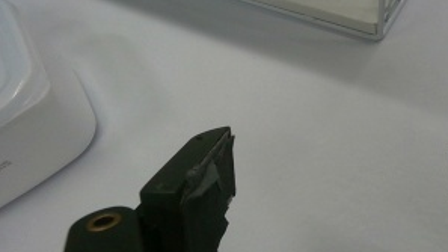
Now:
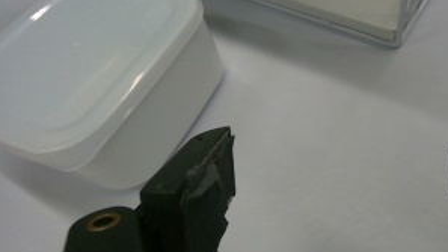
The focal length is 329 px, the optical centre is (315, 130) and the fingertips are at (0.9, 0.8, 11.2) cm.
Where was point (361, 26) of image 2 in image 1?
[342, 20]
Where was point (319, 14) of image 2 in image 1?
[301, 10]
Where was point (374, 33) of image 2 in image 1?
[356, 27]
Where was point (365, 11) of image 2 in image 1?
[346, 5]
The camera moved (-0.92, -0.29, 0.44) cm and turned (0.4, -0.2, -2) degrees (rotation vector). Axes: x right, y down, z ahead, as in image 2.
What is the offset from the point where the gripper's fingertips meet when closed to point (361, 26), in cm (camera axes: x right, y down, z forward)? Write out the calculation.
Match in image 1: (342, 20)
Lens distortion: small
Without the rotation = (342, 20) rotated by (-0.4, 0.2, 2) degrees = (347, 24)
Parallax in x = 347 − 361 = -14 px
Pixels from centre = 347 − 315 = 32 px
Depth = (focal length × move right − pixels from centre × move ahead) ÷ parallax = (329 × (-0.92) − 32 × 0.44) ÷ (-14) = (-302.68 − 14.08) ÷ (-14) = -316.76 ÷ (-14) = 22.6 cm
Right of the camera = (x − centre x) × depth ÷ focal length = (361 − 315) × 22.6 ÷ 329 = 3.2 cm
Down from the camera = (y − centre y) × depth ÷ focal length = (26 − 130) × 22.6 ÷ 329 = -7.1 cm
Offset = (right, down, depth) − fingertips = (3.2, -7.1, 22.6) − (0.9, 0.8, 11.2) = (2.3, -7.9, 11.4) cm
Is that point where the fingertips would close? no
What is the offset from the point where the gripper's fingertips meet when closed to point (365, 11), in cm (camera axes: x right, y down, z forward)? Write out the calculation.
Match in image 1: (346, 5)
Lens distortion: small
Without the rotation = (346, 5) rotated by (-0.4, 0.2, 2) degrees = (351, 9)
Parallax in x = 351 − 365 = -14 px
Pixels from centre = 351 − 315 = 36 px
Depth = (focal length × move right − pixels from centre × move ahead) ÷ parallax = (329 × (-0.92) − 36 × 0.44) ÷ (-14) = (-302.68 − 15.84) ÷ (-14) = -318.52 ÷ (-14) = 22.8 cm
Right of the camera = (x − centre x) × depth ÷ focal length = (365 − 315) × 22.8 ÷ 329 = 3.5 cm
Down from the camera = (y − centre y) × depth ÷ focal length = (11 − 130) × 22.8 ÷ 329 = -8.2 cm
Offset = (right, down, depth) − fingertips = (3.5, -8.2, 22.8) − (0.9, 0.8, 11.2) = (2.6, -9.0, 11.6) cm
Is that point where the fingertips would close? no
